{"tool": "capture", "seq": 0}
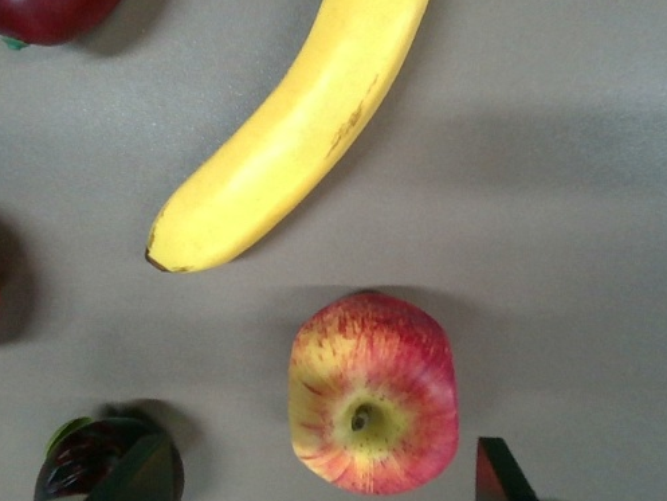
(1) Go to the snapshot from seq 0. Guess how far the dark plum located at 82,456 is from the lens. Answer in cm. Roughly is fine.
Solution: 22
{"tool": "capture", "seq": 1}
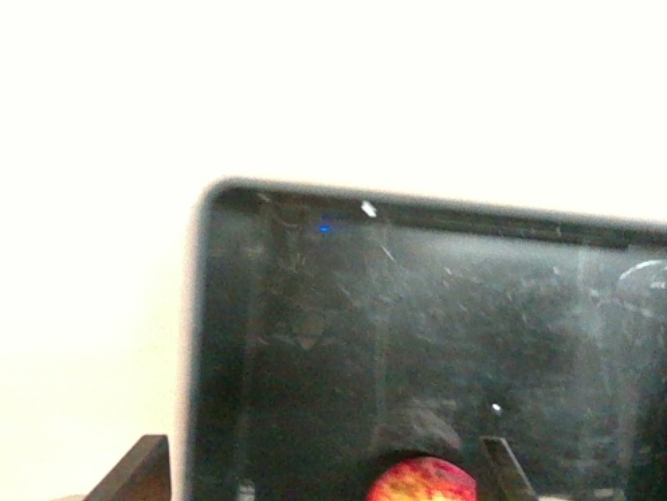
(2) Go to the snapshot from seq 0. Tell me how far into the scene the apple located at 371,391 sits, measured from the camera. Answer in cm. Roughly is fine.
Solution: 18
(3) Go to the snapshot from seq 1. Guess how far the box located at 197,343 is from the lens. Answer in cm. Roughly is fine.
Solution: 21
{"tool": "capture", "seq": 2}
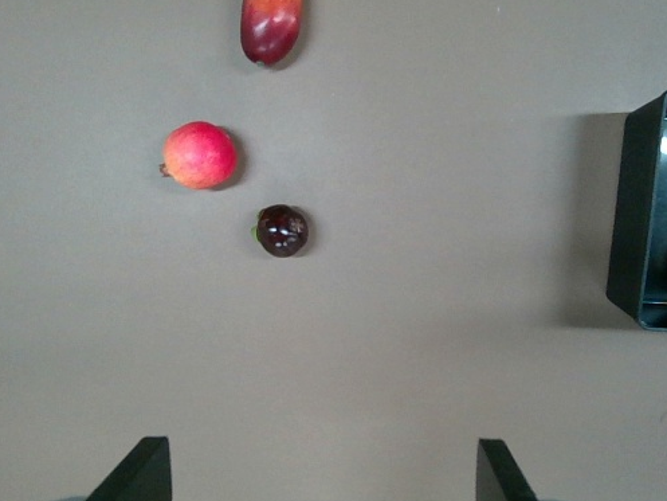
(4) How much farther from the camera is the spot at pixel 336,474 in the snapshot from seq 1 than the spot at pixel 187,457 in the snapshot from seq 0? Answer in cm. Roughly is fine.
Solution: 5
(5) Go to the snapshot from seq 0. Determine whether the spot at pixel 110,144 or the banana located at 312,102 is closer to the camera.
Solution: banana located at 312,102
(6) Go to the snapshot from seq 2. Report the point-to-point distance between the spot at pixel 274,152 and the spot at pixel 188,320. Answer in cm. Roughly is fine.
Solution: 24
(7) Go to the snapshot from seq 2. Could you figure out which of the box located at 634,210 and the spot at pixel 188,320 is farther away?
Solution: spot at pixel 188,320
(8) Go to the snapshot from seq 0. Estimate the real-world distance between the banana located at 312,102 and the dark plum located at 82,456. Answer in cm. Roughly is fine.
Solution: 17
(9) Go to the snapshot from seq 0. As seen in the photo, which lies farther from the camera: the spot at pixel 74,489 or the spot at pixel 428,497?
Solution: spot at pixel 428,497
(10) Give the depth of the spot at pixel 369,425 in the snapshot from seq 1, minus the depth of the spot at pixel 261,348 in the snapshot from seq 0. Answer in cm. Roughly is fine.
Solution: 6
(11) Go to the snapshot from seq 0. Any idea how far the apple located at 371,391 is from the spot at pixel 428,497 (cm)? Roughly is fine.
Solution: 11
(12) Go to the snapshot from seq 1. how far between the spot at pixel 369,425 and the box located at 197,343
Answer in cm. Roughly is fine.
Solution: 14
